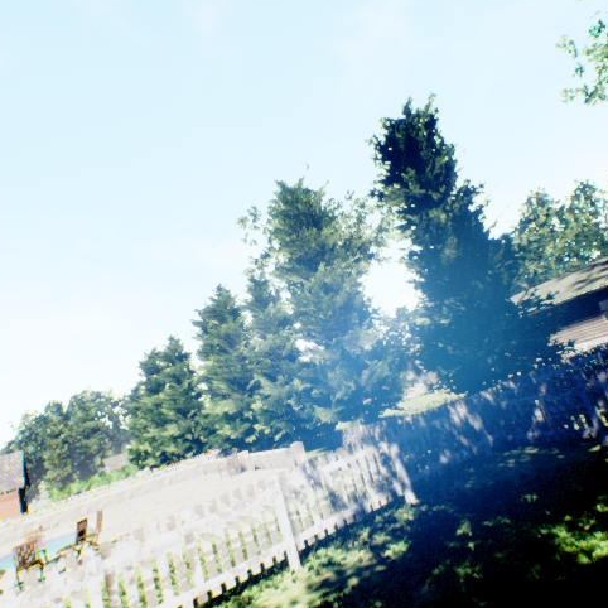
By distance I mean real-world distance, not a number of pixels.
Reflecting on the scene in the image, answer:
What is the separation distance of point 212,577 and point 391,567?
2.53 meters

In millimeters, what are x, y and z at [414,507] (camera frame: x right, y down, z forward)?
(1985, 3670, 7078)

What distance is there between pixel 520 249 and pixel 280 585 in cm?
1280

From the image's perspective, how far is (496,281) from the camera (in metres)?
14.2

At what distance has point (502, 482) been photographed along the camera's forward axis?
699 cm

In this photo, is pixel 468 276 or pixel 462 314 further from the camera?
pixel 462 314

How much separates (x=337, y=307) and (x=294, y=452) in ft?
22.3

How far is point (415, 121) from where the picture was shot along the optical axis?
15.3 m

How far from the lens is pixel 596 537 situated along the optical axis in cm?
432

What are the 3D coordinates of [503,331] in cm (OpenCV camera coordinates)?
(655, 90, 1306)

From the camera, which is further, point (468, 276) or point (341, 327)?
point (341, 327)

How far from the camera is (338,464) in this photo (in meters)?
7.15

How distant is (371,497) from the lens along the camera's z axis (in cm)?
723

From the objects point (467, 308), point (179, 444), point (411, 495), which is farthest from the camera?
point (179, 444)

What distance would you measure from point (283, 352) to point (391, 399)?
693cm

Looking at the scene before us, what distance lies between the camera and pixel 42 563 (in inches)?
421

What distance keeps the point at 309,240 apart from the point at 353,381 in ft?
23.7

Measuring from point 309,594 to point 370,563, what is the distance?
37.6 inches

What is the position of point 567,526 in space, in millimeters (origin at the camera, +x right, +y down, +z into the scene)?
(3166, 2684, 4690)

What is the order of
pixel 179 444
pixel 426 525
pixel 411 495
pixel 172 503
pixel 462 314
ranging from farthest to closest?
pixel 179 444, pixel 172 503, pixel 462 314, pixel 411 495, pixel 426 525

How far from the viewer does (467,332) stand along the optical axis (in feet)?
44.2

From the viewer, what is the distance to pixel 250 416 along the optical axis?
25.6m

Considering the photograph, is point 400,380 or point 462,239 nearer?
point 462,239
